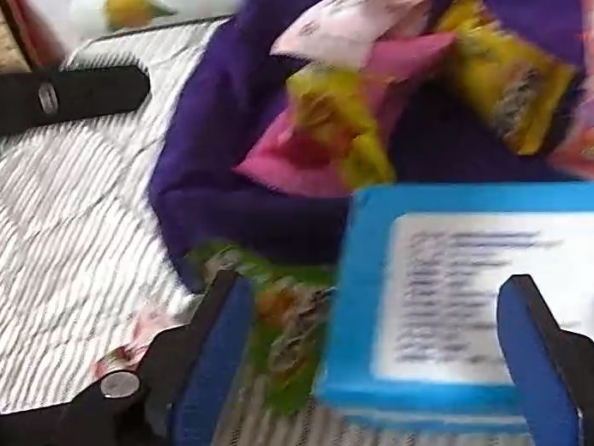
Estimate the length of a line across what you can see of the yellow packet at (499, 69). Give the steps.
Actual span ~ 4.6 cm
Endpoints: (471, 108), (522, 38)
Span in the image = sqrt((522 - 471)**2 + (108 - 38)**2) = 87 px
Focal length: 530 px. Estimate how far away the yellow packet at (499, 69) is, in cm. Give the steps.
Distance from the camera = focal length * actual span / span in the image = 530 * 4.6 / 87 = 28.0 cm
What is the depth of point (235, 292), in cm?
10.8
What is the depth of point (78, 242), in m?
0.311
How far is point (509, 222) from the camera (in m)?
0.188
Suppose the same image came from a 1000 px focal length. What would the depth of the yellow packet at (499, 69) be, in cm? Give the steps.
Distance from the camera = focal length * actual span / span in the image = 1000 * 4.6 / 87 = 52.9 cm
